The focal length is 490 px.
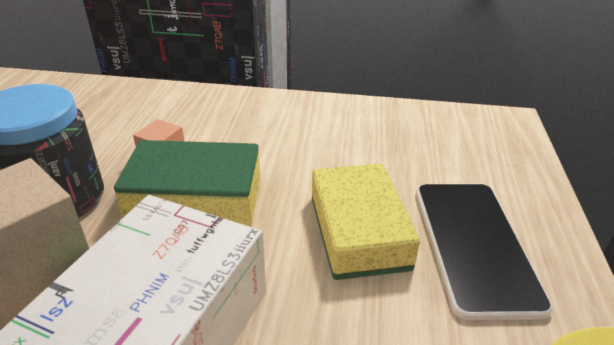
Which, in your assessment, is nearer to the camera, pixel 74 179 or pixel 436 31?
pixel 74 179

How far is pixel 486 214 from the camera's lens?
426 mm

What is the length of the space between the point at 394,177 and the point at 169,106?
0.28 meters

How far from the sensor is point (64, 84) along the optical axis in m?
0.63

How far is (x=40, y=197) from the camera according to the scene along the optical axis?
330 millimetres

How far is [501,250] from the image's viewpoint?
0.39m

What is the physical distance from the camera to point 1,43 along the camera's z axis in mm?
2483

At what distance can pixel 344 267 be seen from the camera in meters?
0.37

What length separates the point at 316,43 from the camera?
2537 mm

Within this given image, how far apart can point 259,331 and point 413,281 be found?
12.3cm

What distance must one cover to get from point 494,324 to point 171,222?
0.23m

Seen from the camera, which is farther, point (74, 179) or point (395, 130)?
point (395, 130)

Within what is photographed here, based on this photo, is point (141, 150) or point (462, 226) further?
point (141, 150)

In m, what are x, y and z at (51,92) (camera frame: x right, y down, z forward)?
(-0.209, -0.065, 0.402)

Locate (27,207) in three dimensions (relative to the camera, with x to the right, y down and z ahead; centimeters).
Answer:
(-18.3, 2.3, 32.2)

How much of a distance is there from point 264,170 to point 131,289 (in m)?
0.22

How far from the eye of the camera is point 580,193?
157.8 centimetres
